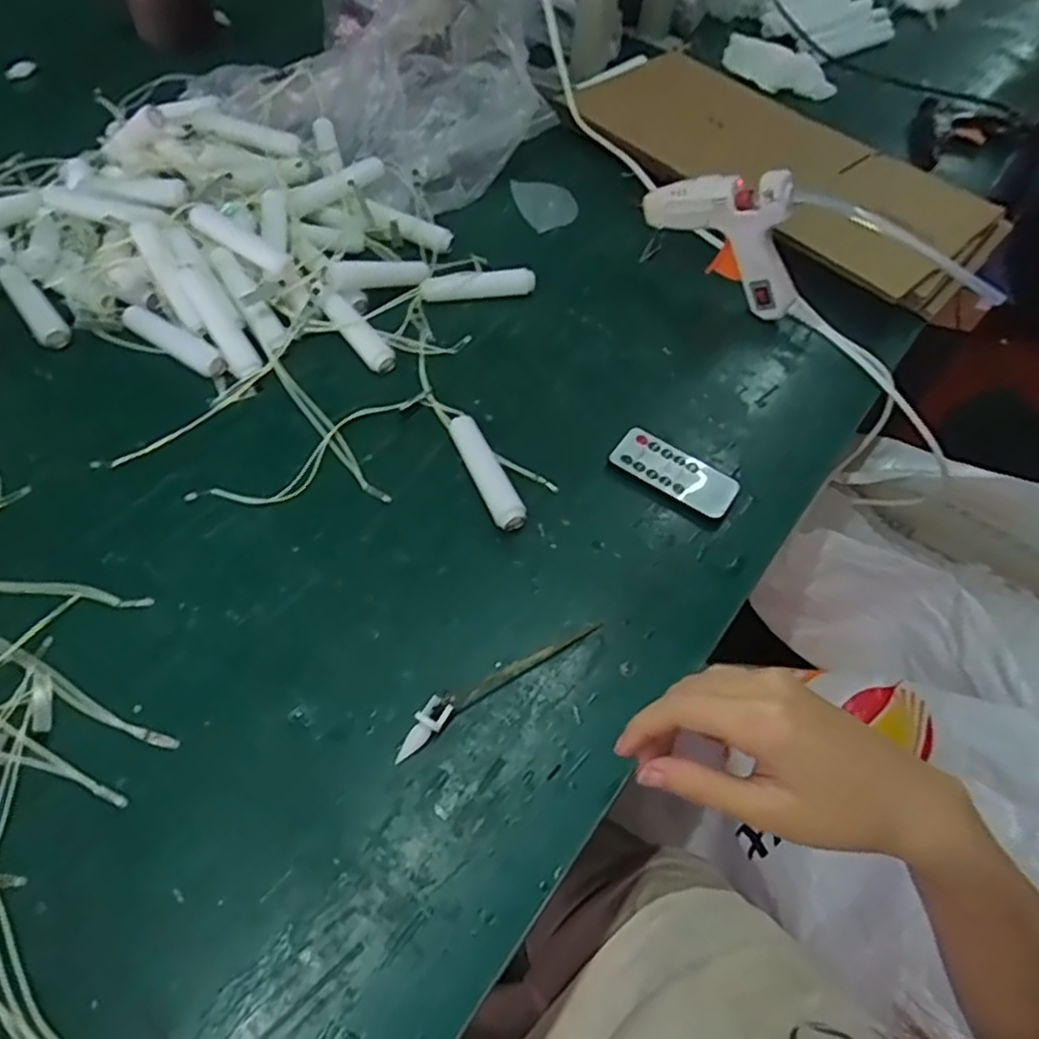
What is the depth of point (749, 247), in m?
0.530
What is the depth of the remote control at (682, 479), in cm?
47.1
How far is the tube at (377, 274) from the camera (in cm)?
53.5
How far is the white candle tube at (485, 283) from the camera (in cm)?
55.4
